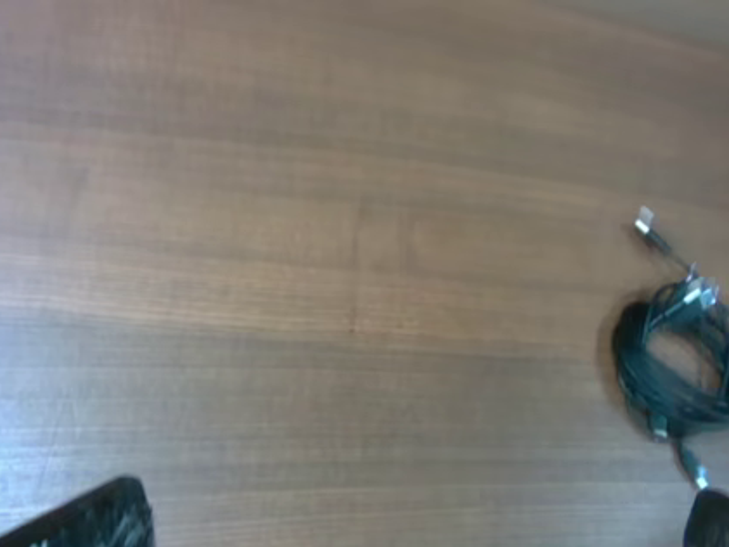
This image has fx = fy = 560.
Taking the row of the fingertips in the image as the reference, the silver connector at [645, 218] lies above it.
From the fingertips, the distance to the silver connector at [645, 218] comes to 41.2 centimeters.
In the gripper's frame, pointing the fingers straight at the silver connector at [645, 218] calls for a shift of 17.6 centimeters right and 5.8 centimeters down.
